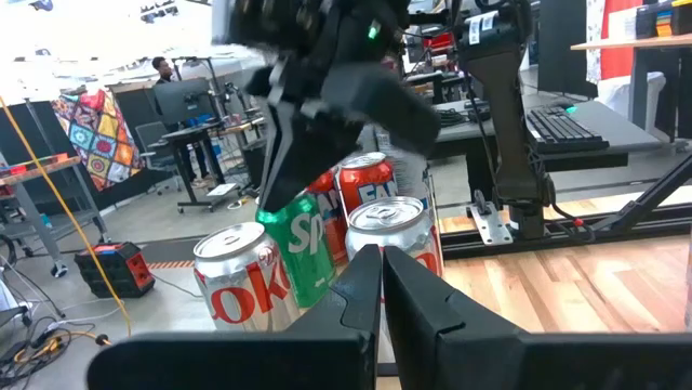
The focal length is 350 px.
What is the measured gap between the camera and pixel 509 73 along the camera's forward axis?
1.489 ft

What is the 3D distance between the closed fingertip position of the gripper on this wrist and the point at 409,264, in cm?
2.2

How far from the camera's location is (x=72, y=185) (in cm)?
355.3

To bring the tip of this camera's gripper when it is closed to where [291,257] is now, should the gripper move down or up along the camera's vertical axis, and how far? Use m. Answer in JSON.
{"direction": "down", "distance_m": 0.037}

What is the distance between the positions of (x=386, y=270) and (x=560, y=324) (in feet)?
1.569

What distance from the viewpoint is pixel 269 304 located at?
25.5cm

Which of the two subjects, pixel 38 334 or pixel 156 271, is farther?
pixel 156 271

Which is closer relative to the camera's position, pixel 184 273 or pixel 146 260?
pixel 184 273

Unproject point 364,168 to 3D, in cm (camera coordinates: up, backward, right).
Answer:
(3.3, -38.6, 1.7)

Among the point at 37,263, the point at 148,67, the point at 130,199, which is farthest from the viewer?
the point at 130,199

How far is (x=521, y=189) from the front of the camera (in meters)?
0.574

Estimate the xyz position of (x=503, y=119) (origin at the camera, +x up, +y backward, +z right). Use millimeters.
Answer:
(114, -508, 225)

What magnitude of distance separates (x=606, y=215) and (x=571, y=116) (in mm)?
548

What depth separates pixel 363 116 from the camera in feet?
0.514

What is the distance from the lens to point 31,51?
4297 millimetres

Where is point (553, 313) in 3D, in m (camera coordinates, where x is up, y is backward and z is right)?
(-0.159, -0.478, 0.281)

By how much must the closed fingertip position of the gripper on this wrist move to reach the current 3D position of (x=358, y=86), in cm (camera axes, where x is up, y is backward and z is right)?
(6.9, -4.7, -0.6)

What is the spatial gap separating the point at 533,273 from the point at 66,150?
5.764 meters

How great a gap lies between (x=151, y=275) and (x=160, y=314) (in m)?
0.467

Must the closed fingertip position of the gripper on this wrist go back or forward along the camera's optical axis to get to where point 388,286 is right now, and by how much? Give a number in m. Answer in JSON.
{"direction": "back", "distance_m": 0.021}

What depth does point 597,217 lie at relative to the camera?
0.635 m

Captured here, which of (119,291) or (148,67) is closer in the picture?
(119,291)

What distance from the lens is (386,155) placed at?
0.431 meters

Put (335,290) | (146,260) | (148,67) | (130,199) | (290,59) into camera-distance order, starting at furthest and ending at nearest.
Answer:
(130,199) > (148,67) > (146,260) > (290,59) > (335,290)

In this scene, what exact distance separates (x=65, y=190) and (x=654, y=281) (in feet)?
15.029

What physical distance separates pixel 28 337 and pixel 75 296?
470mm

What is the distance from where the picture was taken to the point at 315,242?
0.342 metres
